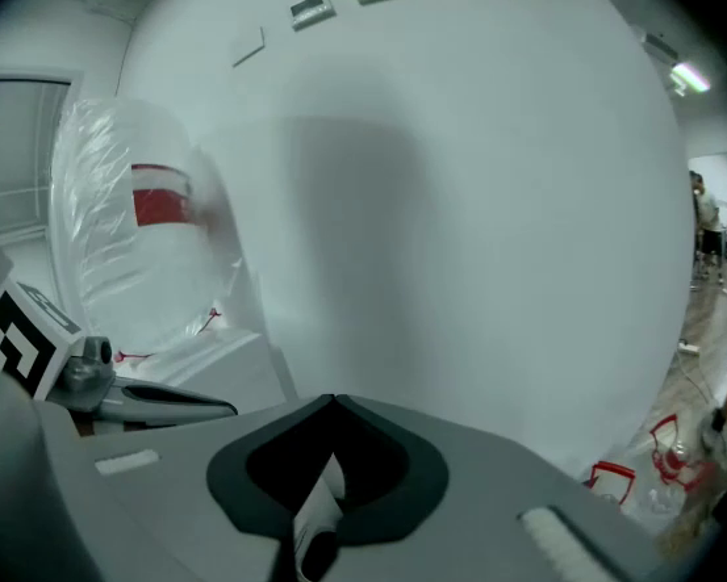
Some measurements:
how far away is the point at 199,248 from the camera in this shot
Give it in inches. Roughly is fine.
10 in
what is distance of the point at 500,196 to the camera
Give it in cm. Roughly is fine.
22 cm
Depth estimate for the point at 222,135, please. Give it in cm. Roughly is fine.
28 cm
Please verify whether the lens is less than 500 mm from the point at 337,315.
Yes
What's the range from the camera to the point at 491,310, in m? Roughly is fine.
0.26 m
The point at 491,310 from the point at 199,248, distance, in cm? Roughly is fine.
45 cm
